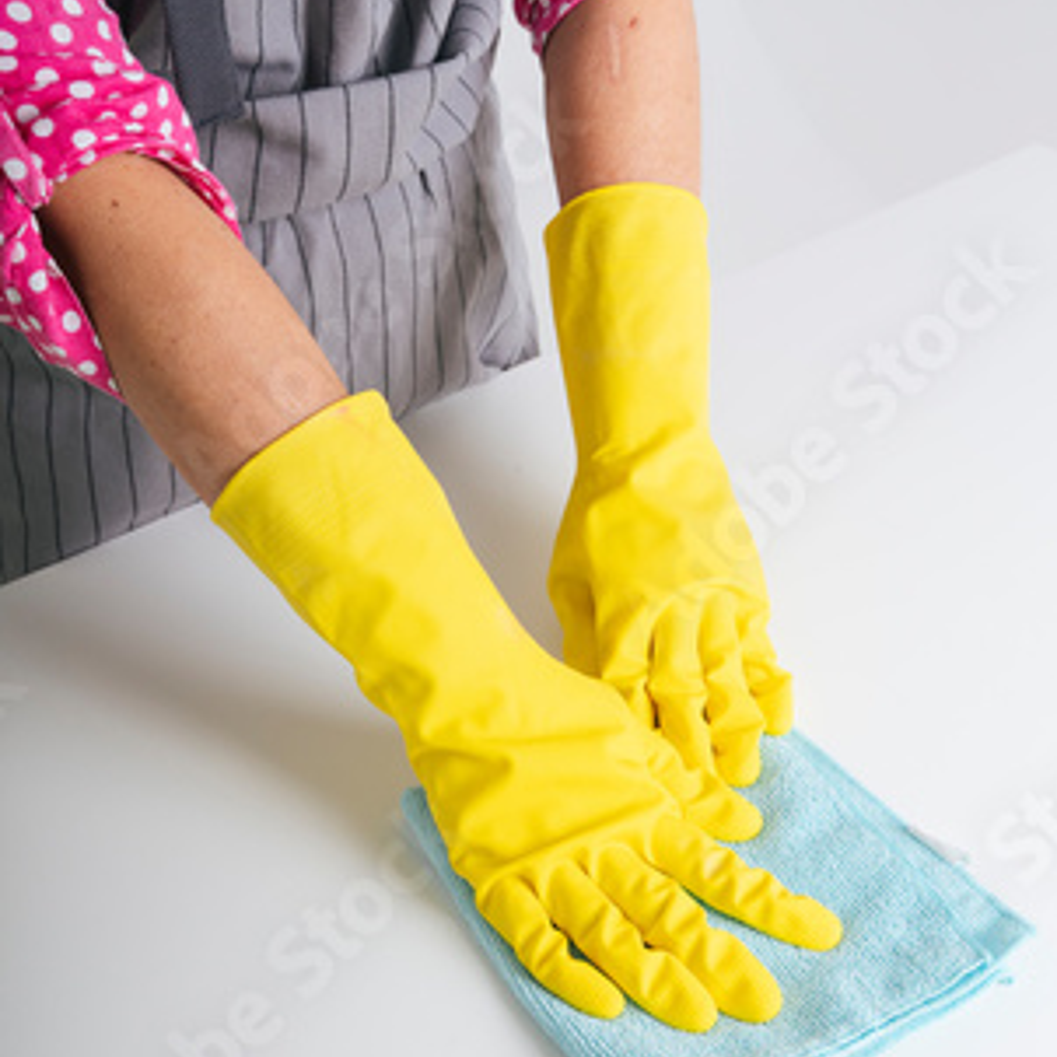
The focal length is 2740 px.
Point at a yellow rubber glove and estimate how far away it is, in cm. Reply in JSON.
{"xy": [505, 736], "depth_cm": 102.7}
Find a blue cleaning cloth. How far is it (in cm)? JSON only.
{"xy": [824, 999], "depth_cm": 96.2}
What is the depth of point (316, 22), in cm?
113.7
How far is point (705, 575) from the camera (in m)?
1.100
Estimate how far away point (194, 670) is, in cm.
111.1
